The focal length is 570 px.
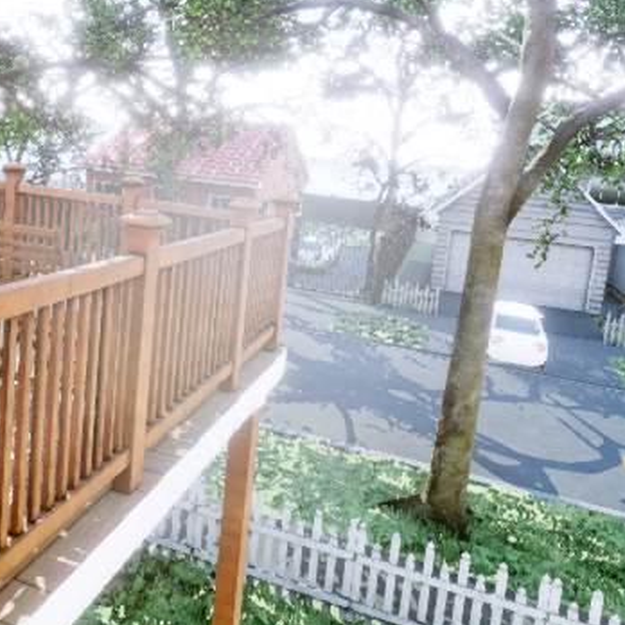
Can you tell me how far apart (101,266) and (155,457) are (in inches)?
43.5

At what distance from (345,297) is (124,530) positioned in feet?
67.4

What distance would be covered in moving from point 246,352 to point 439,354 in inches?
592

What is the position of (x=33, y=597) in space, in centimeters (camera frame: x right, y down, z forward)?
(-84, 83, 180)

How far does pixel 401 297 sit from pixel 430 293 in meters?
2.08

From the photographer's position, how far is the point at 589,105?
7.89 meters

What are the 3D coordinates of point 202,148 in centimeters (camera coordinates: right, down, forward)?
(-493, -734, 2424)

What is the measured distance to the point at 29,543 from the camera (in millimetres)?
1762

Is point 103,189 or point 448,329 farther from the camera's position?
point 103,189

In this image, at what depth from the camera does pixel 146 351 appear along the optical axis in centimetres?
222

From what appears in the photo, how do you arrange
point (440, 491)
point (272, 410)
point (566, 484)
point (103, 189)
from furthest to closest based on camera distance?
point (103, 189)
point (272, 410)
point (566, 484)
point (440, 491)

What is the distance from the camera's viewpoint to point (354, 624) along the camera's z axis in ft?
24.3

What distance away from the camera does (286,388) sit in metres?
14.0

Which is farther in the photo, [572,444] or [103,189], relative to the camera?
[103,189]

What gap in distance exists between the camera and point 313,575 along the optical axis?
7406 millimetres

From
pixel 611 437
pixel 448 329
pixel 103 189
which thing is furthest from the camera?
pixel 103 189

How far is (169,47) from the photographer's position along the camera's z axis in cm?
2001

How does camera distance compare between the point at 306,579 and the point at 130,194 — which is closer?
the point at 130,194

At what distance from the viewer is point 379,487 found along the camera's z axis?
1029 cm

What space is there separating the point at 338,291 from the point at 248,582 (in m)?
16.8

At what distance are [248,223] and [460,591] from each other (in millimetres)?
5501

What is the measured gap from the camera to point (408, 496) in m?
9.83

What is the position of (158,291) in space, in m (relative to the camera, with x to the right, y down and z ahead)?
(-0.64, -0.10, 2.32)
